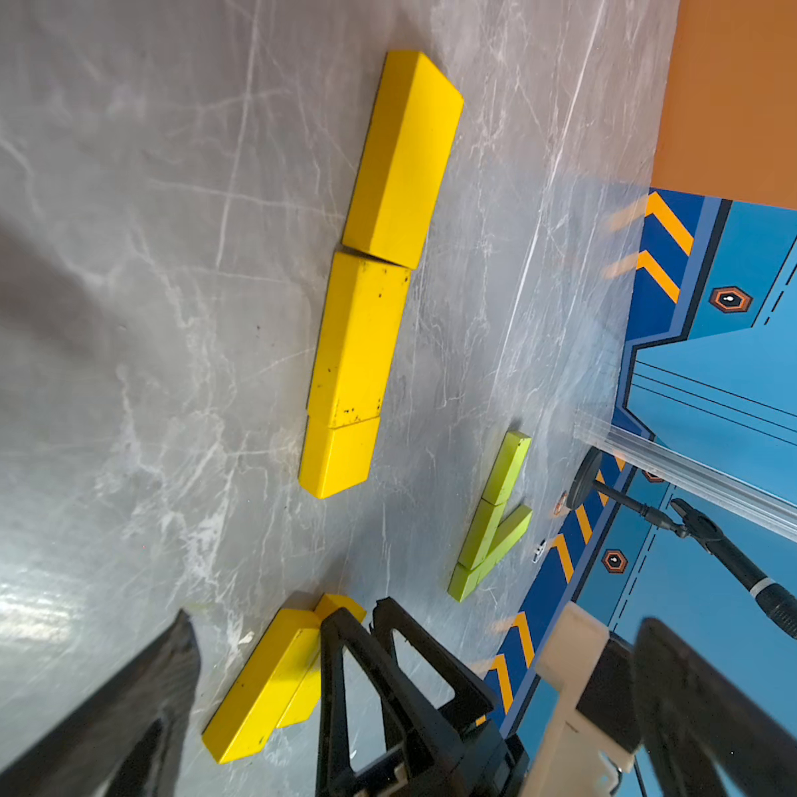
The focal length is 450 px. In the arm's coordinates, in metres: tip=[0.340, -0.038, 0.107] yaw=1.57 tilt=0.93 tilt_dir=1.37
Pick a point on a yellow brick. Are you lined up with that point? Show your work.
Yellow brick: pixel (334, 457)
Where the gripper would land if it went straight down: (188, 452)
Offset right in the picture ≈ 0.044 m
Offset up in the picture ≈ -0.027 m
Picture right, in the arm's axes = (cos(yaw), sin(yaw)) = (cos(1.57), sin(1.57)) = (0.001, 1.000)
Picture up, in the arm's axes = (-sin(yaw), cos(yaw)) = (-1.000, 0.001)
Move = offset right × picture right + offset up × picture up = 0.044 × (0.001, 1.000) + (-0.027) × (-1.000, 0.001) = (0.027, 0.044) m
Goal = tip + move = (0.340, -0.038) + (0.027, 0.044) = (0.367, 0.006) m
Length of the move = √(0.027² + 0.044²) = 0.052 m
Lined up (within 0.02 m)? 0.052 ≥ 0.02, so no
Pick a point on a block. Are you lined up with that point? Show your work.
Block: pixel (418, 106)
Where the gripper would land if it went straight down: (188, 452)
Offset right in the picture ≈ 0.097 m
Offset up in the picture ≈ 0.081 m
Picture right, in the arm's axes = (cos(yaw), sin(yaw)) = (cos(1.57), sin(1.57)) = (0.001, 1.000)
Picture up, in the arm's axes = (-sin(yaw), cos(yaw)) = (-1.000, 0.001)
Move = offset right × picture right + offset up × picture up = 0.097 × (0.001, 1.000) + 0.081 × (-1.000, 0.001) = (-0.081, 0.097) m
Goal = tip + move = (0.340, -0.038) + (-0.081, 0.097) = (0.259, 0.059) m
Length of the move = √((-0.081)² + 0.097²) = 0.126 m
Lined up (within 0.02 m)? 0.126 ≥ 0.02, so no
